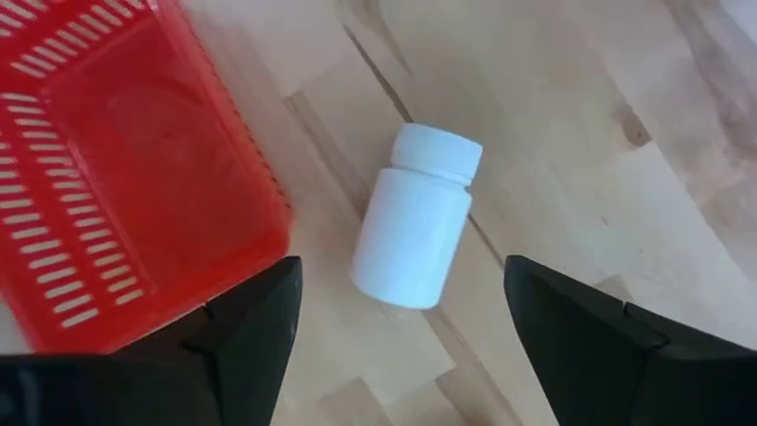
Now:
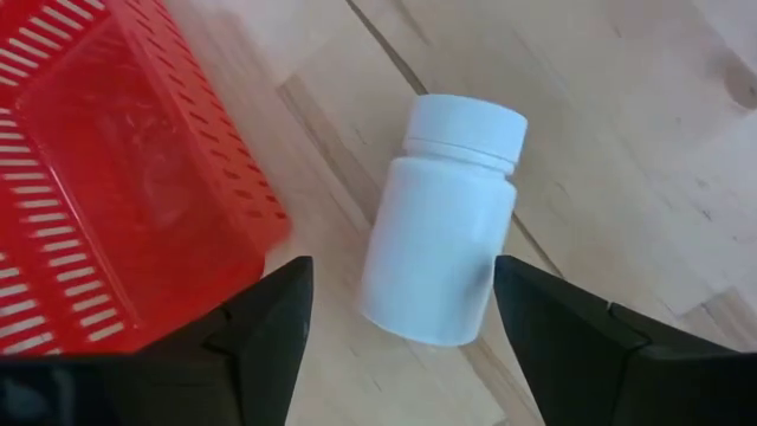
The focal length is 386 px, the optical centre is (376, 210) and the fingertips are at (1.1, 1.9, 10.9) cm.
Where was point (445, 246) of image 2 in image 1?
[420, 238]
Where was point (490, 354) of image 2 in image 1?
[444, 317]
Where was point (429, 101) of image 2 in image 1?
[412, 129]
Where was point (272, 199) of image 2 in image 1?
[281, 193]
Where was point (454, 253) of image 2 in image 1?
[426, 243]
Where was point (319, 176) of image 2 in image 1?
[318, 175]
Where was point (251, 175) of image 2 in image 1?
[266, 173]
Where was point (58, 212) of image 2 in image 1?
[84, 193]
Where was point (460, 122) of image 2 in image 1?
[435, 148]
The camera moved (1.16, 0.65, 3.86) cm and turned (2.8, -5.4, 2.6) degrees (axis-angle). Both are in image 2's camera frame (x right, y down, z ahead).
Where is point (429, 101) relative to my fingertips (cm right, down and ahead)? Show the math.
Match in image 1: (412, 129)
Lens distortion: small
With the camera's turn undone = (412, 129) rotated by (-2.8, 5.4, -2.6) degrees = (445, 145)
Shift in y = 145 − 101 = 44 px
Pixels from centre = 145 − 210 = -65 px
Depth = (focal length × move down − pixels from centre × move ahead) ÷ shift = (386 × 0.65 − (-65) × 3.86) ÷ 44 = (250.9 − (-250.9)) ÷ 44 = 501.8 ÷ 44 = 11.4 cm
Right of the camera = (x − centre x) × depth ÷ focal length = (429 − 376) × 11.4 ÷ 386 = 1.6 cm
Down from the camera = (y − centre y) × depth ÷ focal length = (101 − 210) × 11.4 ÷ 386 = -3.2 cm
From the fingertips = (right, down, depth) − fingertips = (1.6, -3.2, 11.4) − (1.1, 1.9, 10.9) = (0.5, -5.1, 0.5) cm
Would closing now pinch that exact spot? no
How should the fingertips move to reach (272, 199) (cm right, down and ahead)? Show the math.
Match in image 1: (281, 193)
Lens distortion: small
With the camera's turn undone = (281, 193) rotated by (-2.8, 5.4, -2.6) degrees = (319, 215)
Shift in x = 319 − 272 = 47 px
Pixels from centre = 319 − 376 = -57 px
Depth = (focal length × move right − pixels from centre × move ahead) ÷ shift = (386 × 1.16 − (-57) × 3.86) ÷ 47 = (447.76 − (-220.02)) ÷ 47 = 667.78 ÷ 47 = 14.2 cm
Right of the camera = (x − centre x) × depth ÷ focal length = (272 − 376) × 14.2 ÷ 386 = -3.8 cm
Down from the camera = (y − centre y) × depth ÷ focal length = (199 − 210) × 14.2 ÷ 386 = -0.4 cm
From the fingertips = (right, down, depth) − fingertips = (-3.8, -0.4, 14.2) − (1.1, 1.9, 10.9) = (-4.9, -2.3, 3.3) cm
Would closing now pinch that exact spot? no
